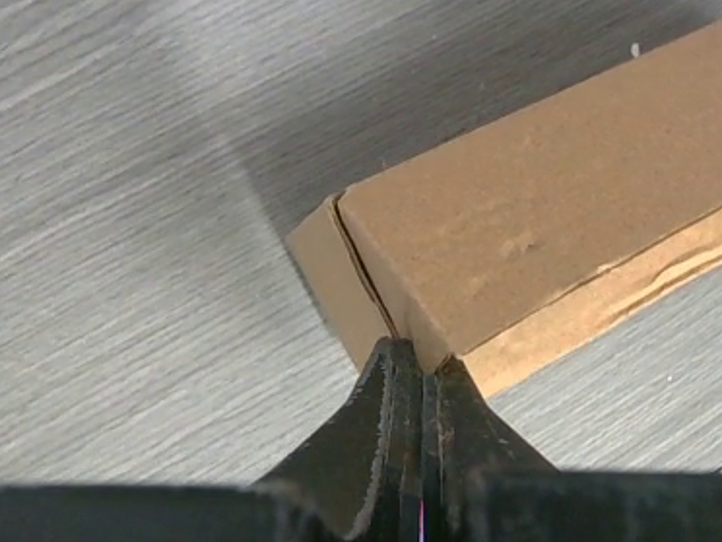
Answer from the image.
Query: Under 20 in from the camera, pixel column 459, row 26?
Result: Yes
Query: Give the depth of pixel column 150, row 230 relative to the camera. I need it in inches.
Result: 9.5 in
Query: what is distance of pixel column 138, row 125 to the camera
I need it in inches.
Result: 9.1 in
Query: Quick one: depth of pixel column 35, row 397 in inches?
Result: 9.6 in
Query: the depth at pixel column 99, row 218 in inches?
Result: 9.3 in
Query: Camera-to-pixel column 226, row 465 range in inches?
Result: 10.5 in
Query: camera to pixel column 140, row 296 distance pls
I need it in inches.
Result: 9.7 in
